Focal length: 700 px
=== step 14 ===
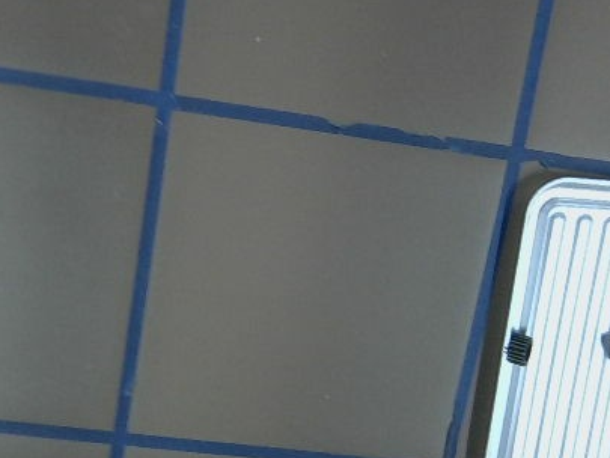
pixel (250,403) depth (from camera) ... 49.6 cm.
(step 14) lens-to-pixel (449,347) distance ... 50.3 cm.
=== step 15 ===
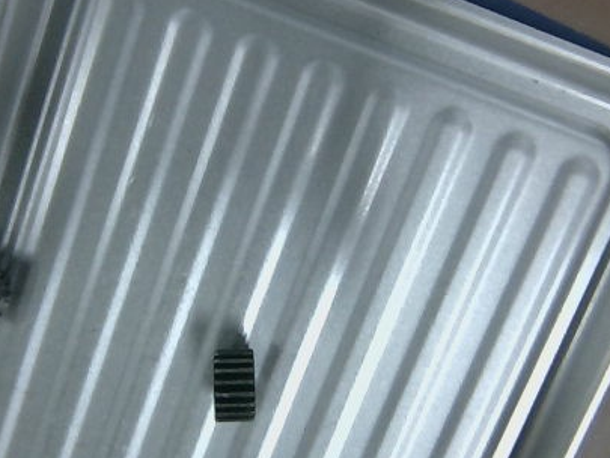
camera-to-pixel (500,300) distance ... 21.4 cm.
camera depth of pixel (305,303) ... 21.4 cm.
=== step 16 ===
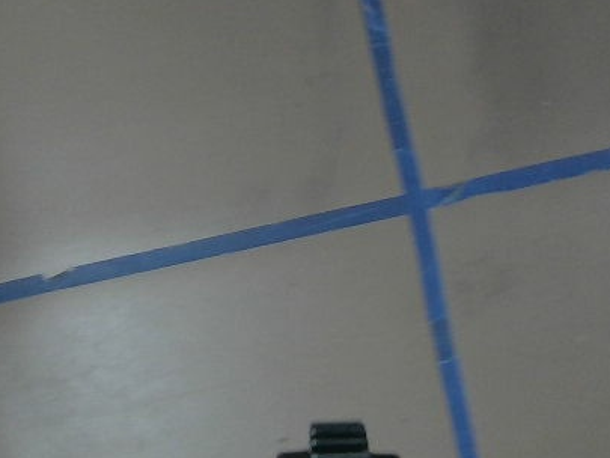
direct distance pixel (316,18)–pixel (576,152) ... 14.2 cm.
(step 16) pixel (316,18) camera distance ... 33.3 cm.
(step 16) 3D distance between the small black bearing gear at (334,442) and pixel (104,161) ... 23.5 cm.
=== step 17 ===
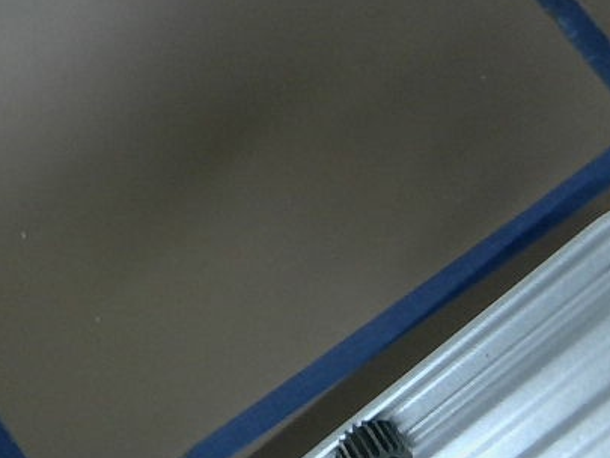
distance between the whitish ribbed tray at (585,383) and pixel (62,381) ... 17.4 cm.
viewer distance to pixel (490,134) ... 23.3 cm.
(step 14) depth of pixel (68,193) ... 45.7 cm.
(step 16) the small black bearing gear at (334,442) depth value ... 14.8 cm.
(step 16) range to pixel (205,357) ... 36.2 cm.
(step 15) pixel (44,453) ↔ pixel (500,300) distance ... 15.2 cm.
